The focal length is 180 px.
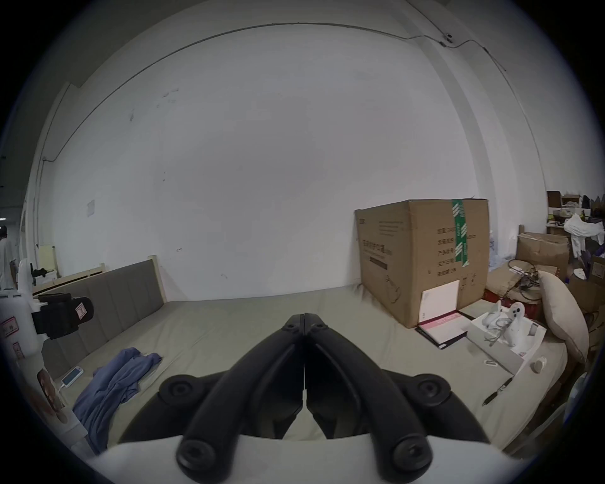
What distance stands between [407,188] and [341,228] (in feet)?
1.952

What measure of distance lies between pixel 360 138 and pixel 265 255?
1.037 m

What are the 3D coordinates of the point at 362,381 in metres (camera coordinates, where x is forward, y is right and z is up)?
(0.050, 0.022, -0.051)

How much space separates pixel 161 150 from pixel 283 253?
1299 mm

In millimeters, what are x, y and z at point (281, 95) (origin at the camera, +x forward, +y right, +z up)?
(1025, -152, 1078)

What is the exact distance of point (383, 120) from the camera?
1.066 m

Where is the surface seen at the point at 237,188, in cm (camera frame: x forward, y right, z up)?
(108.4, -42.2, 35.2)

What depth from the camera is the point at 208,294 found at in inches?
45.01

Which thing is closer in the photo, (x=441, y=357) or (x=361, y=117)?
(x=441, y=357)

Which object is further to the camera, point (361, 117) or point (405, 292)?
point (361, 117)

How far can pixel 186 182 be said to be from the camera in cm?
106.0

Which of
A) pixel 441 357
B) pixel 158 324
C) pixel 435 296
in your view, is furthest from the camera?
pixel 158 324

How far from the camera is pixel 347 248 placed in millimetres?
1154

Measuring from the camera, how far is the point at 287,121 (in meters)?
1.051

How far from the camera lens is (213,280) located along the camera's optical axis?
1135 mm

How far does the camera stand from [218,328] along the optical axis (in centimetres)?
74.7

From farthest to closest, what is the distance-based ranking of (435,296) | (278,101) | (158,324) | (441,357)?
(278,101), (158,324), (435,296), (441,357)

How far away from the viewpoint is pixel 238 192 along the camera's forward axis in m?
1.087

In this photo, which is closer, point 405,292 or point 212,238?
point 405,292

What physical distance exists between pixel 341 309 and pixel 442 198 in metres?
1.204

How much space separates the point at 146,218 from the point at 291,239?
1.186 m

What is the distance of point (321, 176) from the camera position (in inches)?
43.34

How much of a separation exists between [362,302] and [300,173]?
33.89 inches
